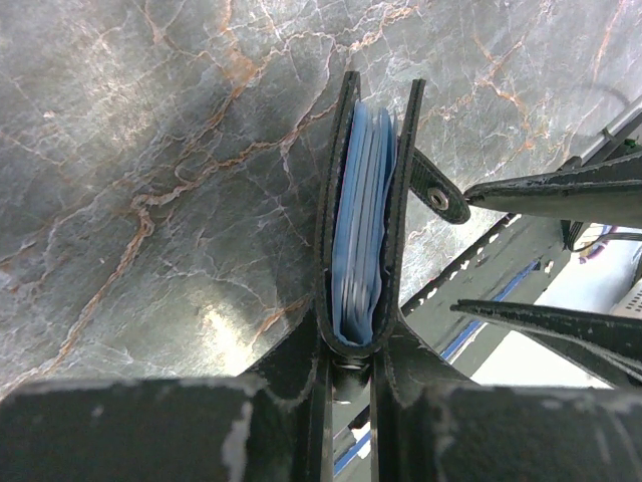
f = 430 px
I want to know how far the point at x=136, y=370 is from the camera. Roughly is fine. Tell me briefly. Close to 14 cm.
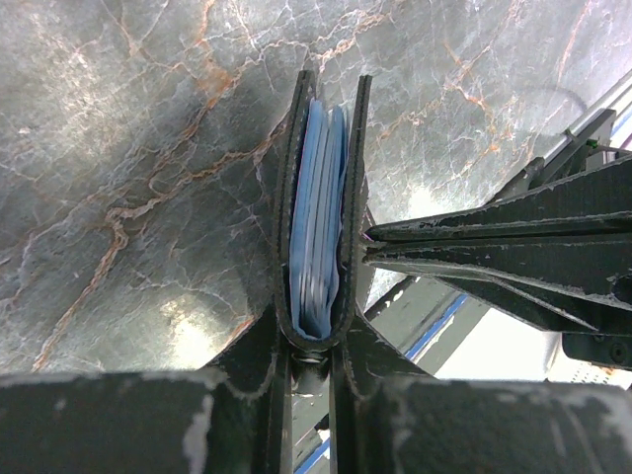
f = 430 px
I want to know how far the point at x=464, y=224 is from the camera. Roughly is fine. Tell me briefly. Close to 13 cm.
